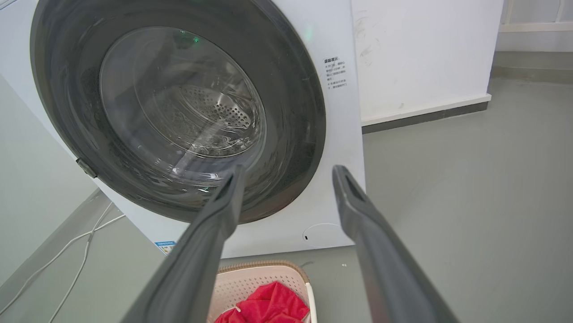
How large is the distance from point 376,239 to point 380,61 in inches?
38.25

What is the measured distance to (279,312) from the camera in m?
0.48

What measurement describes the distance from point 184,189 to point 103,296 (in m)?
0.61

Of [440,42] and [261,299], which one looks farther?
[440,42]

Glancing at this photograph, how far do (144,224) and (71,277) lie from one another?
0.59m

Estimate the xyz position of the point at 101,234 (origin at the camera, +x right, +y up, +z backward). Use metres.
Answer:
(-0.852, -0.354, -0.998)

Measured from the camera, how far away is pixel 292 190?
1.401ft

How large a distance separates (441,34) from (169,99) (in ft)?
3.11

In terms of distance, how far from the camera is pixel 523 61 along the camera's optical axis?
3.282 ft

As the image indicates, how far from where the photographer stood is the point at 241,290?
21.45 inches

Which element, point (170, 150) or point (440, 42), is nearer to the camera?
point (170, 150)

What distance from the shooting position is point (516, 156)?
2.290ft

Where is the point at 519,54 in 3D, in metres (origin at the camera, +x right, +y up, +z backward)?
(1.141, 0.502, -1.004)

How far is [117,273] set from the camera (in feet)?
2.57

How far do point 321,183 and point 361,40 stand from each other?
2.126 ft

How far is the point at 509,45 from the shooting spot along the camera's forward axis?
1.00 m

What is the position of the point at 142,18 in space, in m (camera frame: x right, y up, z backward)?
(-0.193, 0.190, -0.291)

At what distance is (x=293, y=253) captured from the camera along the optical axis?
0.65m

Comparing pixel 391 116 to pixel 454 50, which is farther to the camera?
pixel 391 116

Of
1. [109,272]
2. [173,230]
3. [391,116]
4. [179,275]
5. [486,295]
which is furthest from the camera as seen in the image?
[391,116]

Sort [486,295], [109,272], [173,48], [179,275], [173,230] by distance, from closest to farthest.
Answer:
[179,275] < [173,48] < [486,295] < [173,230] < [109,272]

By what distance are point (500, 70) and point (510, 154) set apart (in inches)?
26.89

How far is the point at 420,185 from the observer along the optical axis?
72.6 centimetres
